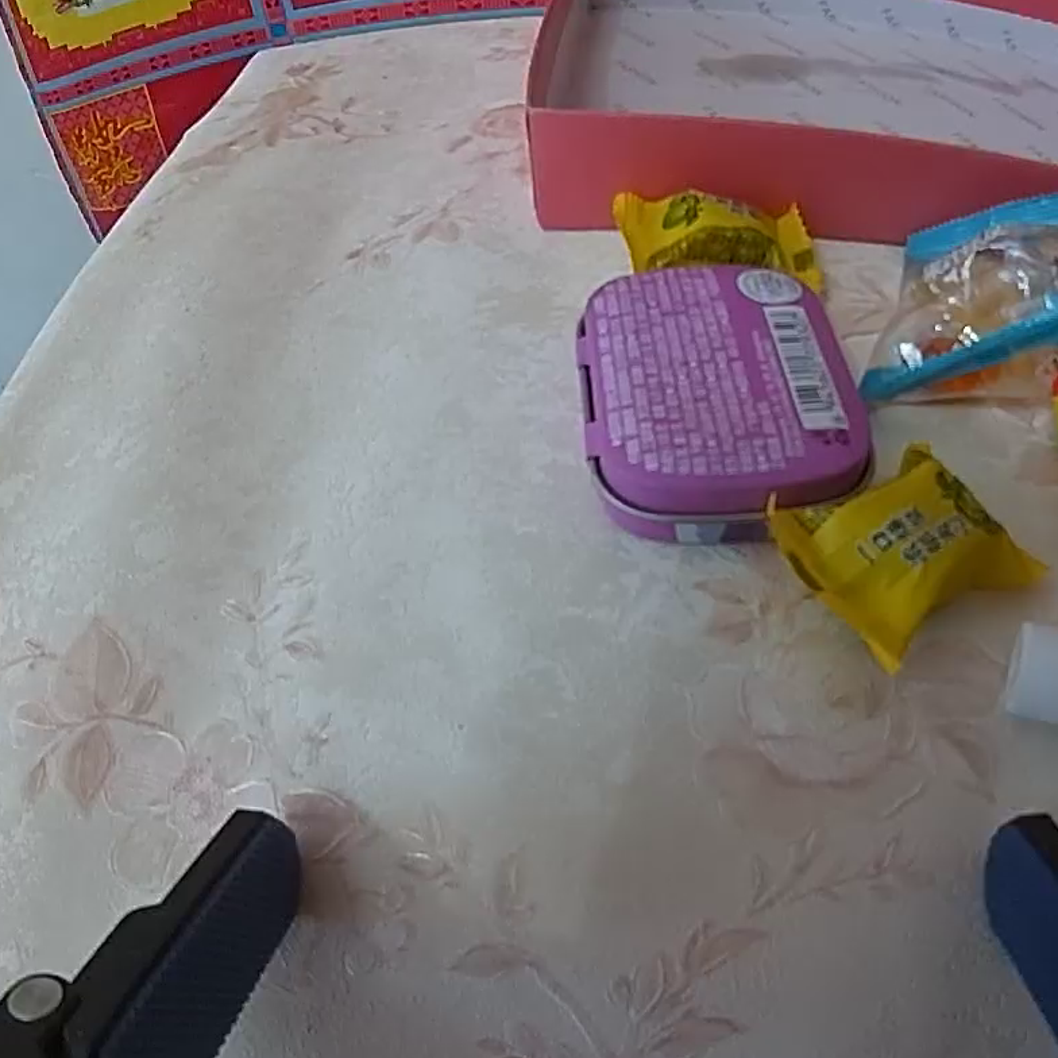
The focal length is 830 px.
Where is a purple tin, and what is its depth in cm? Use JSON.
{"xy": [722, 402], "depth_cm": 13.6}
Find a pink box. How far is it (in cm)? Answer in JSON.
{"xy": [887, 97], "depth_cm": 23.1}
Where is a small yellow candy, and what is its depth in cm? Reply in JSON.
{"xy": [910, 543], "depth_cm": 12.1}
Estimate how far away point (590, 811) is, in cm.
11.6
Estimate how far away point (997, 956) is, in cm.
10.3
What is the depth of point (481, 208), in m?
0.193
